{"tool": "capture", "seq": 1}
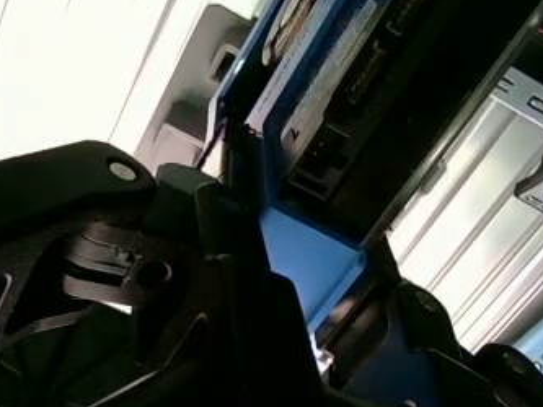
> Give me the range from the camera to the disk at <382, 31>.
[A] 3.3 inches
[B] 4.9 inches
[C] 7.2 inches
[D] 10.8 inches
B
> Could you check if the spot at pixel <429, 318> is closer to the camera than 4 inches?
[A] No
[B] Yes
A
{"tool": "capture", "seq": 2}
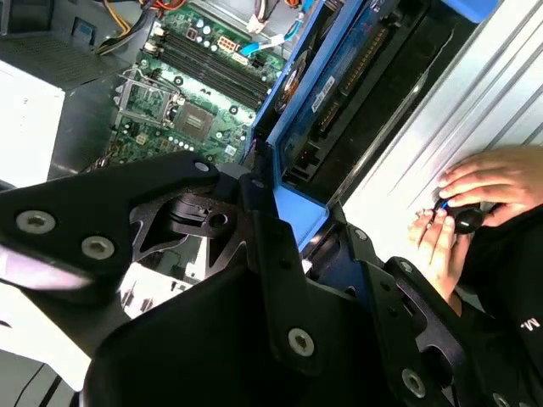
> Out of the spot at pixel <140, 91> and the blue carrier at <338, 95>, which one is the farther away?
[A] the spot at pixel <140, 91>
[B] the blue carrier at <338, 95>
A
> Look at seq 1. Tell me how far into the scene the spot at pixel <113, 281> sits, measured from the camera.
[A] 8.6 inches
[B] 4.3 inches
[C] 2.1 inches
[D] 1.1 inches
B
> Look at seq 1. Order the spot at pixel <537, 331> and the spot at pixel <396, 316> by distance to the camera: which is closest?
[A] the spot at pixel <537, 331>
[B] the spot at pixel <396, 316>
B
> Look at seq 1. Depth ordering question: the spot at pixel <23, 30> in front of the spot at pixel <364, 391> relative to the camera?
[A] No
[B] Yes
A
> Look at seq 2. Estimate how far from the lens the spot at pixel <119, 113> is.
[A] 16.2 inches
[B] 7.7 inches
A
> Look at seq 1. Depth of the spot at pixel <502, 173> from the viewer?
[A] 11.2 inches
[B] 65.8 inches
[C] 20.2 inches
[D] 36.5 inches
C
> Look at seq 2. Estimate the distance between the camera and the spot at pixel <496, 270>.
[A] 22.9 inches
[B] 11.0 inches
A
